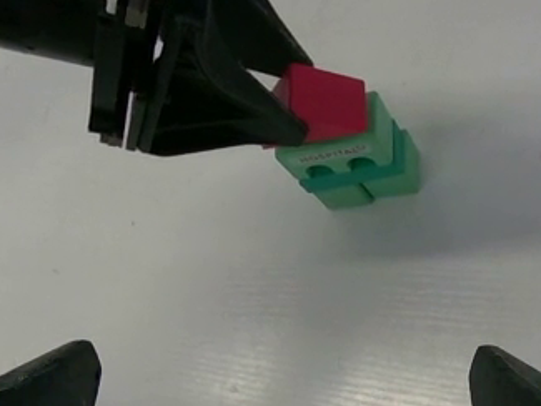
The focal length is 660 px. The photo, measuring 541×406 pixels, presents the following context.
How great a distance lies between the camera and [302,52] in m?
0.329

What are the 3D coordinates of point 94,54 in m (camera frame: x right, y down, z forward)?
(-0.064, -0.054, 0.248)

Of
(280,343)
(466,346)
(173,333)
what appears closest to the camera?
(466,346)

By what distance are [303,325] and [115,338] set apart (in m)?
0.146

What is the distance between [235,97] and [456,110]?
180mm

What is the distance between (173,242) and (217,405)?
12.3 centimetres

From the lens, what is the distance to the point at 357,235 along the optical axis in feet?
1.326

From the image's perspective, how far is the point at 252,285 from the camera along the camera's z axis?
0.425m

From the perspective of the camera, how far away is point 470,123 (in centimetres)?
39.7

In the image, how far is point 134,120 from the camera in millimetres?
280

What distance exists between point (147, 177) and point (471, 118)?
241 millimetres

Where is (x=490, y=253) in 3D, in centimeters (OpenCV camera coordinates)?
(12.4, 2.8, 36.1)

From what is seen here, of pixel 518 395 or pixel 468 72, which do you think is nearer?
pixel 518 395

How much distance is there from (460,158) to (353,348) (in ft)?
0.428

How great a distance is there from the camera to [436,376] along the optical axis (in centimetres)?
34.9

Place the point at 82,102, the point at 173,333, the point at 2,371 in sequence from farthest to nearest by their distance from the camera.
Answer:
the point at 82,102 → the point at 2,371 → the point at 173,333

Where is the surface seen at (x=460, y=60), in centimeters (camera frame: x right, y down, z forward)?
(12.0, -8.9, 41.7)

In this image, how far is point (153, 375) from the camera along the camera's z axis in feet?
1.425

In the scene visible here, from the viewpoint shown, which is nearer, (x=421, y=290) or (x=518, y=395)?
(x=518, y=395)

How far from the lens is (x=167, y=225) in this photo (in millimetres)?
476

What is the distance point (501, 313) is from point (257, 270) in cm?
15.9

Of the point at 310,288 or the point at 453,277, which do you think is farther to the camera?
the point at 310,288

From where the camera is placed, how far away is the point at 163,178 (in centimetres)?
49.4
